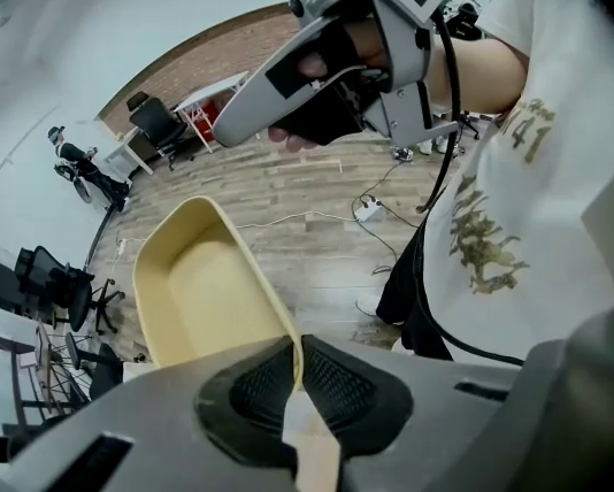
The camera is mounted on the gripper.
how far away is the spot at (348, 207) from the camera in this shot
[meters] Approximately 1.26 m.
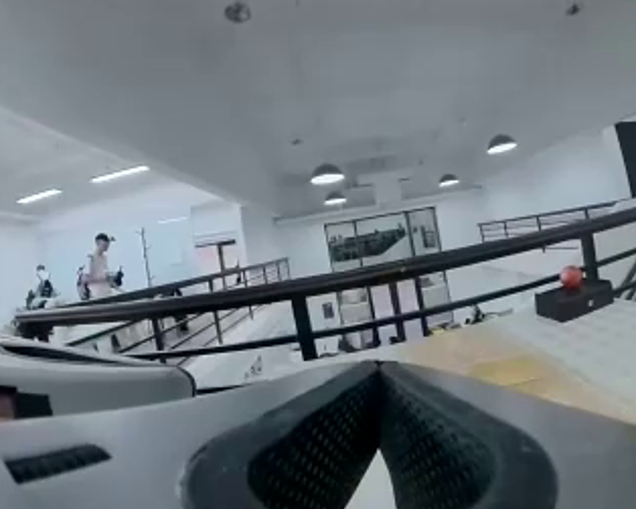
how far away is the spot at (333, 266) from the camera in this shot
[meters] Approximately 7.69 m.
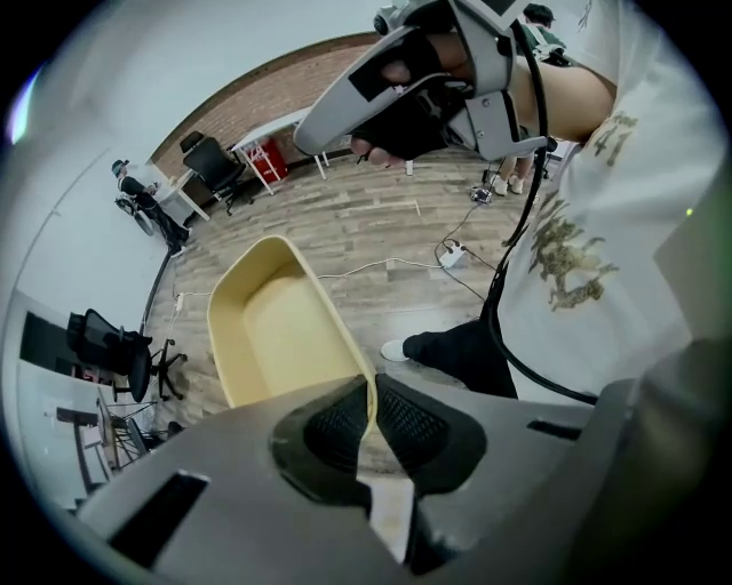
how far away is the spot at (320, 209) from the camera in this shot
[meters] Approximately 1.50 m.
